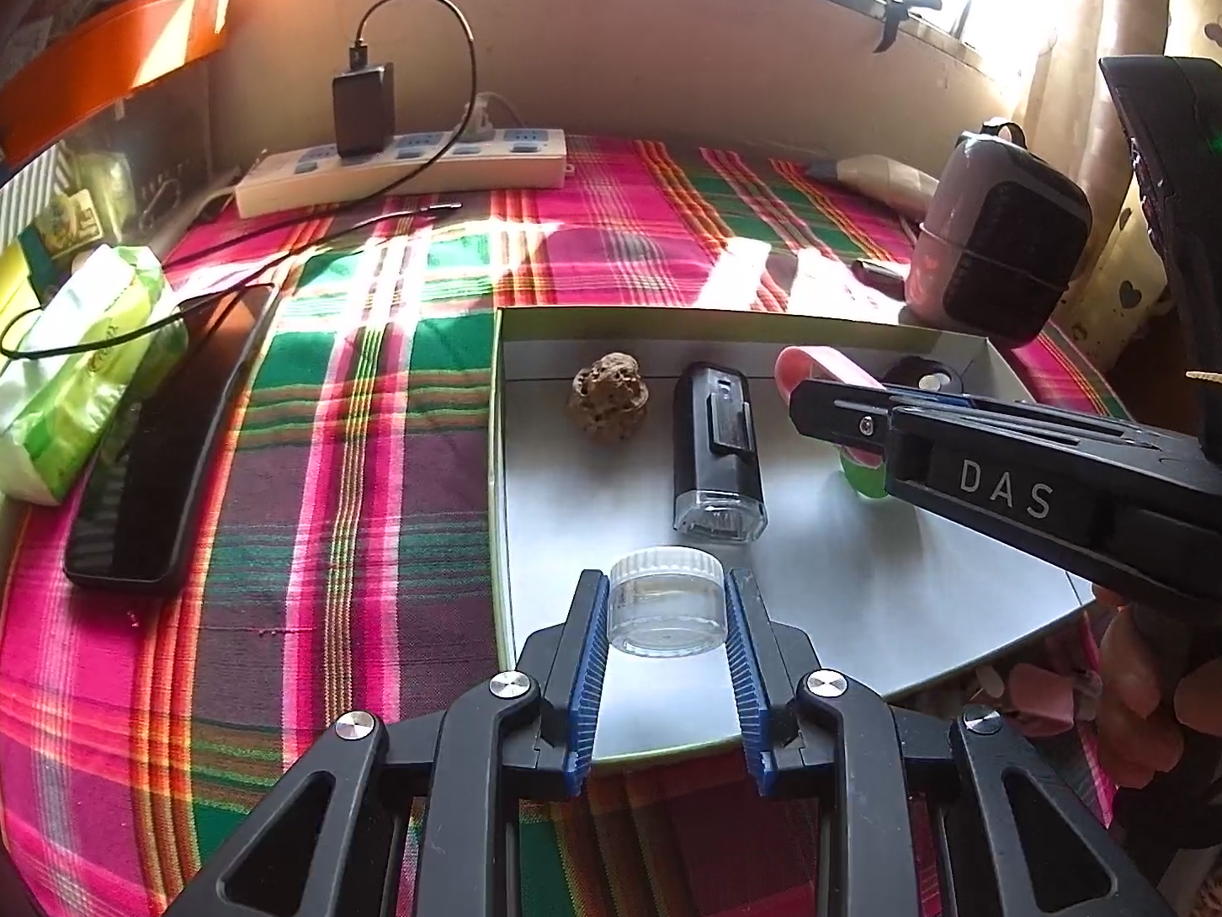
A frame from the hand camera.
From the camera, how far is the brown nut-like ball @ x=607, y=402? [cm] 16.6 cm.
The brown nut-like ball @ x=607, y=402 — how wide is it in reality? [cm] 2.7 cm.
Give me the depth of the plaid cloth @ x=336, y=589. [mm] 130 mm.
